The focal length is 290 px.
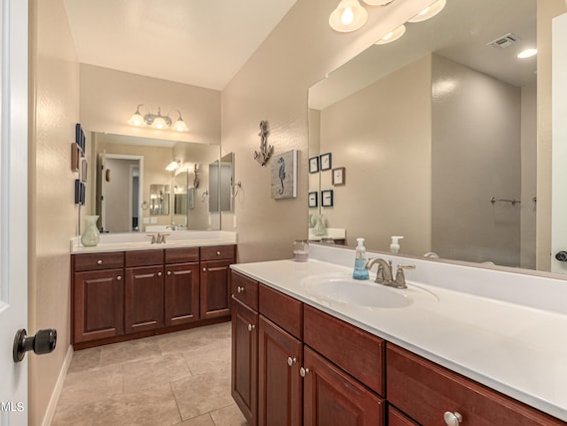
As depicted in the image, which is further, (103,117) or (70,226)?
(103,117)

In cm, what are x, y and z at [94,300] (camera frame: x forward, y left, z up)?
(241, 164, -76)

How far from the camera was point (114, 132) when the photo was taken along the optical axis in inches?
117

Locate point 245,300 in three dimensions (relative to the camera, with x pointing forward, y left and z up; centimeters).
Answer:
(152, 21, -47)

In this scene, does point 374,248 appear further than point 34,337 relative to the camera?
Yes

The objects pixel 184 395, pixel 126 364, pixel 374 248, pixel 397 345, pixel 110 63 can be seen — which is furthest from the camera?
pixel 110 63

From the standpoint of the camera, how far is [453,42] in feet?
3.99

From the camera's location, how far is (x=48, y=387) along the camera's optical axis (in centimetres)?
153

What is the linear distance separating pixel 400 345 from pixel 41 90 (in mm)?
1826

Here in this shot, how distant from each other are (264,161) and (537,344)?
6.97ft

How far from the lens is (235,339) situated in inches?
64.7

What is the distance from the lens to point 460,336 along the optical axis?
0.73m

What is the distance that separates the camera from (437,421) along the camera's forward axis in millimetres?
635

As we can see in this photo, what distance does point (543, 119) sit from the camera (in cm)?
96

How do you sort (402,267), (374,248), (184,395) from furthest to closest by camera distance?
(184,395), (374,248), (402,267)

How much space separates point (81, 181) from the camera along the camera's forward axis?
2507 mm

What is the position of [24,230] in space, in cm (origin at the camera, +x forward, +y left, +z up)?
(62, 58, -4)

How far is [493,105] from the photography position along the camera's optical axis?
1119mm

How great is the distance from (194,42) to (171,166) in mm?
1388

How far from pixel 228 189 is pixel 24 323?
2.74 metres

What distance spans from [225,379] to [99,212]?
213 centimetres

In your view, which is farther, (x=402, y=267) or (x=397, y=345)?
(x=402, y=267)

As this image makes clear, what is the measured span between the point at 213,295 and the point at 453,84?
8.63 feet
